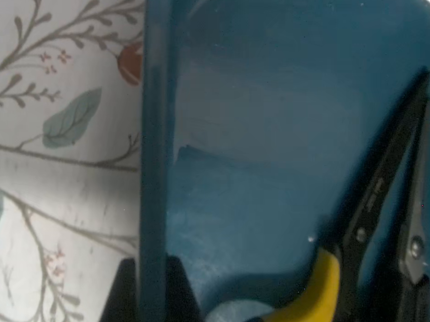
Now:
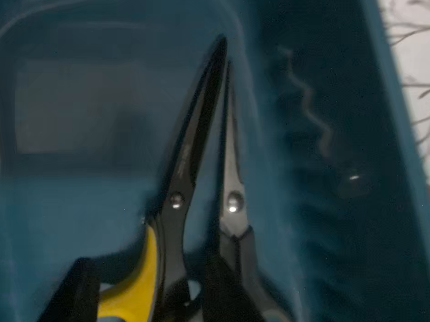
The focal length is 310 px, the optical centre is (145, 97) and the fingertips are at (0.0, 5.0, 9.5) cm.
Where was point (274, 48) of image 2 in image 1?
out of view
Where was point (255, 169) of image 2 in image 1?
out of view
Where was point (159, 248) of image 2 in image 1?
[340, 281]
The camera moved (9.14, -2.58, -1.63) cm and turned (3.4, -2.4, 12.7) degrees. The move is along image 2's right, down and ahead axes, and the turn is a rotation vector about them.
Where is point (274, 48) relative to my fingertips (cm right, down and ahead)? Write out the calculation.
In image 1: out of view, so can't triangulate
Depth by eye ≈ 13.7 cm
Right of the camera ≈ 5.7 cm
Down from the camera ≈ -2.0 cm
Offset = (right, down, depth) − fingertips = (5.7, -2.0, 13.7) − (0.0, 5.0, 9.5) = (5.7, -7.0, 4.2) cm
If I closed now, would that point be between the fingertips? no
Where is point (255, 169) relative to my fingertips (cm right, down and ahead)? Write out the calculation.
In image 1: out of view, so can't triangulate
Depth by eye ≈ 14.8 cm
Right of the camera ≈ 5.2 cm
Down from the camera ≈ 3.2 cm
Offset = (right, down, depth) − fingertips = (5.2, 3.2, 14.8) − (0.0, 5.0, 9.5) = (5.2, -1.8, 5.3) cm
If I closed now, would that point be between the fingertips? no
